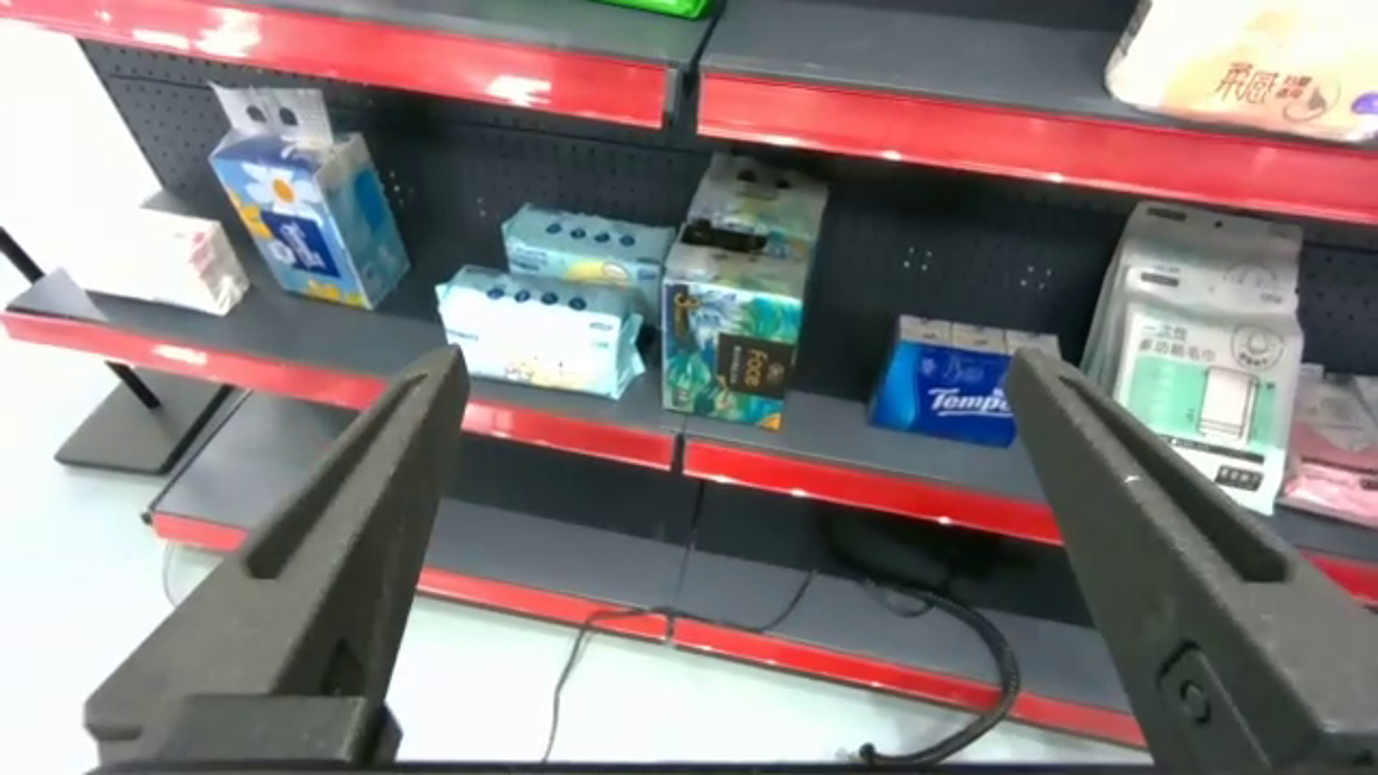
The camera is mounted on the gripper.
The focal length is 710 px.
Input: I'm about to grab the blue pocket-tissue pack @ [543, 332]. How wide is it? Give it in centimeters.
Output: Approximately 11.5cm
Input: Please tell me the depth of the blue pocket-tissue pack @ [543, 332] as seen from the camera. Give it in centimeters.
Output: Approximately 72.6cm
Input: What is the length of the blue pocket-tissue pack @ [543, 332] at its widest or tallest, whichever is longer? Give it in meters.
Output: Approximately 0.200m
